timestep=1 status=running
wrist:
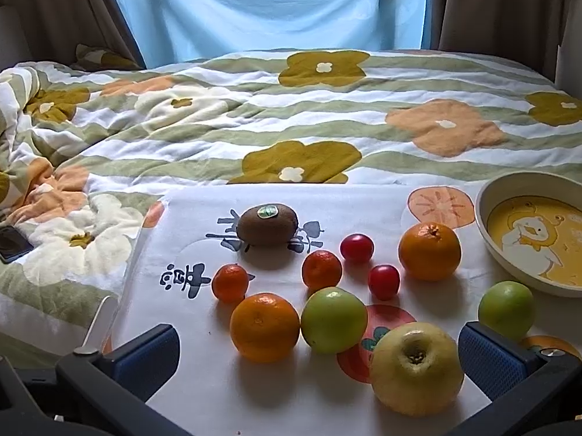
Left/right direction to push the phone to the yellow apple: right.
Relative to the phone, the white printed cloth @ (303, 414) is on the right in the image.
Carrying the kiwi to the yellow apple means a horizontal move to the right in the frame.
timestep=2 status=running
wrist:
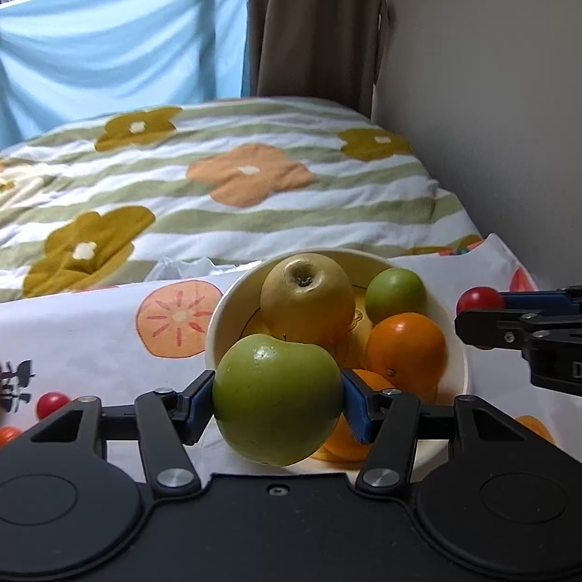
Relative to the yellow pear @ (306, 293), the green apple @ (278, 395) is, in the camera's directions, 1.9 cm to the left, 3.6 cm down and 12.5 cm back.
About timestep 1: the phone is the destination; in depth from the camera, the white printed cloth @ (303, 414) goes farther
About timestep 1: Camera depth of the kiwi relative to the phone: closer.
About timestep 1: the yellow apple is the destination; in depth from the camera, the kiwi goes closer
